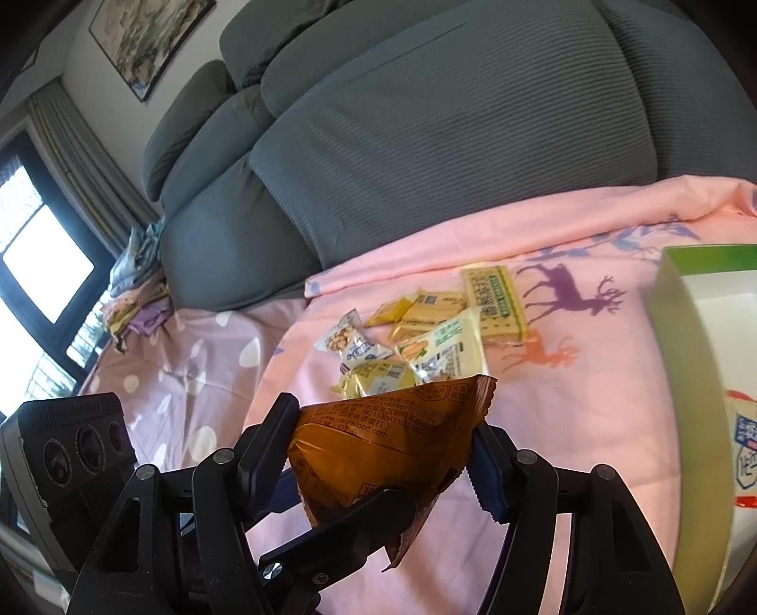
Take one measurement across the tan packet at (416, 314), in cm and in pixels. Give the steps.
Physical size ≈ 7.8 cm
Opposite edges: (393, 328), (454, 292)
Size in pixels = sqrt((454 - 393)^2 + (328 - 292)^2) = 71 px
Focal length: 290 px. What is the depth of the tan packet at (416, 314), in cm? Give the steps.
Depth = focal length * physical size / size in pixels = 290 * 7.8 / 71 = 31.9 cm
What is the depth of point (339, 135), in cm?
36.2
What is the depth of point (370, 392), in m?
0.26
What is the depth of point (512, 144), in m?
0.29
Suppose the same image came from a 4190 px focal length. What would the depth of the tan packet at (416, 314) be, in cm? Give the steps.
Depth = focal length * physical size / size in pixels = 4190 * 7.8 / 71 = 460.3 cm
